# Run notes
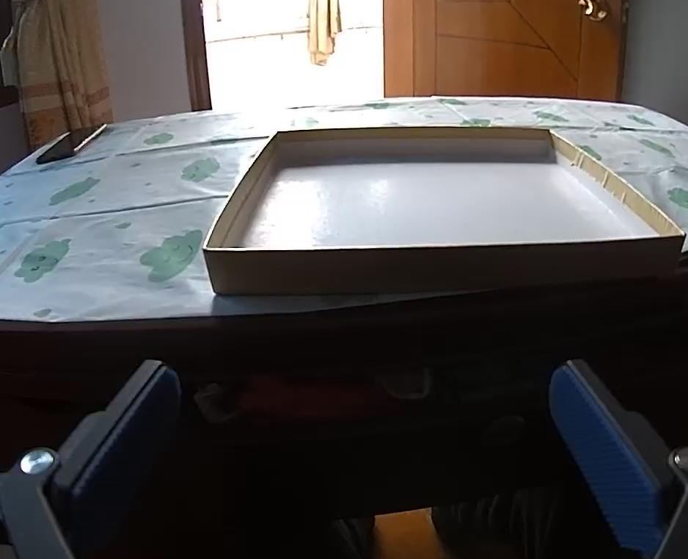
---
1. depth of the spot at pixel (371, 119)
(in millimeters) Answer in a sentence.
The camera is 588 millimetres from the spot at pixel (371, 119).
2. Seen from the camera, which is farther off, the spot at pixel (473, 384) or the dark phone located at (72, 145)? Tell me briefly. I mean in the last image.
The dark phone located at (72, 145), I'd say.
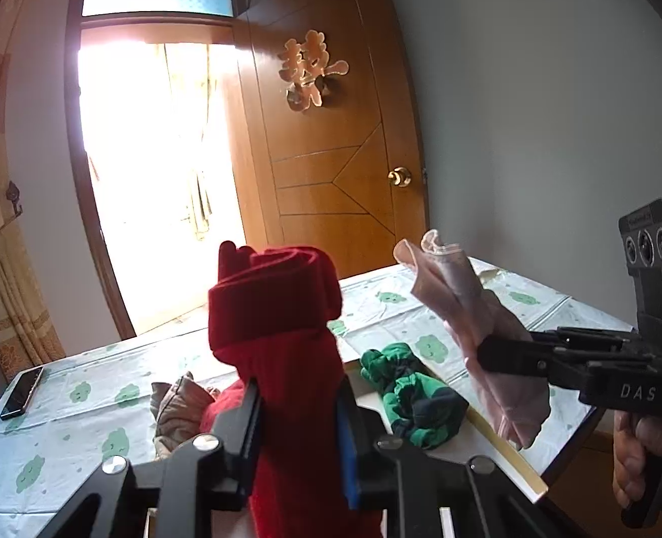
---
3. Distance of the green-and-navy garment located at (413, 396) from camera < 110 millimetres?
nope
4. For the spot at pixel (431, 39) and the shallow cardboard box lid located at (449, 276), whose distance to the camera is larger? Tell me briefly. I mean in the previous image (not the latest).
Looks like the spot at pixel (431, 39).
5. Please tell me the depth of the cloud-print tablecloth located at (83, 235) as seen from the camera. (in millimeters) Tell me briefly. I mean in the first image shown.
Roughly 328 millimetres.
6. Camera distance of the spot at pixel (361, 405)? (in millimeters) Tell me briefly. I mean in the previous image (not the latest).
About 259 millimetres.
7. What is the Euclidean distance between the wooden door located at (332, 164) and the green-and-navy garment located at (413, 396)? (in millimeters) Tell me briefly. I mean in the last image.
Roughly 973 millimetres.
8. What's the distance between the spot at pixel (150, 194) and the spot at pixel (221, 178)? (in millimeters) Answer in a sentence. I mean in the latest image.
It's about 708 millimetres.
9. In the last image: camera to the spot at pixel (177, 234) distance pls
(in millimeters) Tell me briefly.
Approximately 2612 millimetres.
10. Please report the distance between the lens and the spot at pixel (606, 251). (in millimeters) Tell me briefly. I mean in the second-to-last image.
Looks like 231 millimetres.
